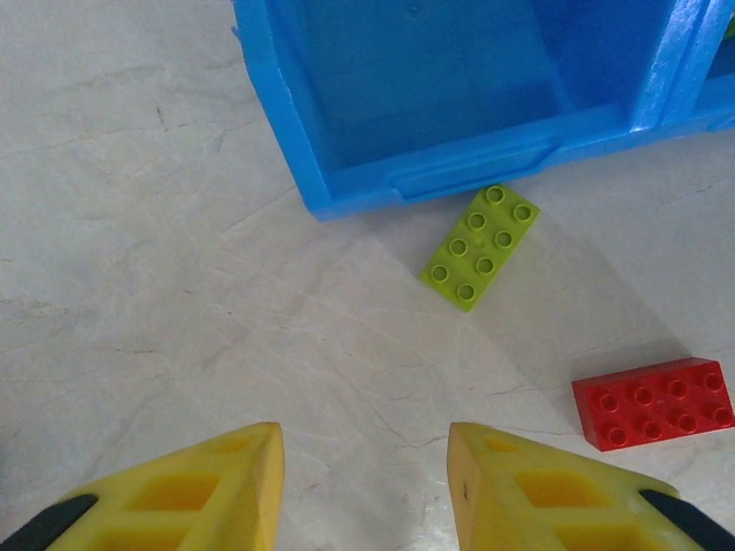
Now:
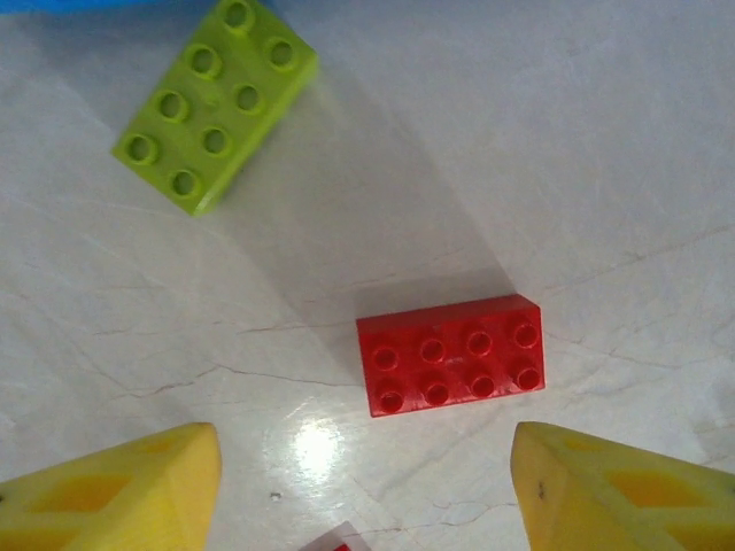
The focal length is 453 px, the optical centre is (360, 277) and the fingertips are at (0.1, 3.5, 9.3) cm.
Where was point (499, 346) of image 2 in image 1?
[694, 391]
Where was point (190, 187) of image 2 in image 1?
[471, 294]
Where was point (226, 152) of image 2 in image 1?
[492, 271]
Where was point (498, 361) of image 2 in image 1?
[695, 402]
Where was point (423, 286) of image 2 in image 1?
[618, 354]
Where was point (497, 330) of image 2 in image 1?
[689, 379]
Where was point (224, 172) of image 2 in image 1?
[489, 284]
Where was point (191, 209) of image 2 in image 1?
[468, 308]
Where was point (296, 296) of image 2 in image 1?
[527, 367]
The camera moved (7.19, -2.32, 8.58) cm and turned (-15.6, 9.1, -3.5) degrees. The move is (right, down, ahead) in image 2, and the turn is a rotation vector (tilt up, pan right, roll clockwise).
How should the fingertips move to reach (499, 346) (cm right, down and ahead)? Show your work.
Match in image 1: (694, 391)
Lens distortion: small
Corrected for the turn = (694, 391) rotated by (15.6, -9.1, 3.5) degrees = (582, 276)
Shift in x = 582 - 499 = 83 px
Pixels from centre = 582 - 360 = 222 px
Depth = (focal length * move right - pixels from centre * move ahead) / shift = (453 * 7.19 - 222 * 8.58) / 83 = (3257.07 - 1904.76) / 83 = 1352.31 / 83 = 16.3 cm
Right of the camera = (x - centre x) * depth / focal length = (499 - 360) * 16.3 / 453 = 5.0 cm
Down from the camera = (y - centre y) * depth / focal length = (346 - 277) * 16.3 / 453 = 2.5 cm
From the fingertips = (right, down, depth) - fingertips = (5.0, 2.5, 16.3) - (0.1, 3.5, 9.3) = (4.9, -1.0, 7.0) cm
Between the fingers? no
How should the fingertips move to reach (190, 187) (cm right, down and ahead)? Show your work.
Match in image 1: (471, 294)
Lens distortion: small
Corrected for the turn = (471, 294) rotated by (15.6, -9.1, 3.5) degrees = (401, 174)
Shift in x = 401 - 190 = 211 px
Pixels from centre = 401 - 360 = 41 px
Depth = (focal length * move right - pixels from centre * move ahead) / shift = (453 * 7.19 - 41 * 8.58) / 211 = (3257.07 - 351.78) / 211 = 2905.29 / 211 = 13.8 cm
Right of the camera = (x - centre x) * depth / focal length = (190 - 360) * 13.8 / 453 = -5.2 cm
Down from the camera = (y - centre y) * depth / focal length = (187 - 277) * 13.8 / 453 = -2.7 cm
From the fingertips = (right, down, depth) - fingertips = (-5.2, -2.7, 13.8) - (0.1, 3.5, 9.3) = (-5.3, -6.2, 4.5) cm
Between the fingers? no
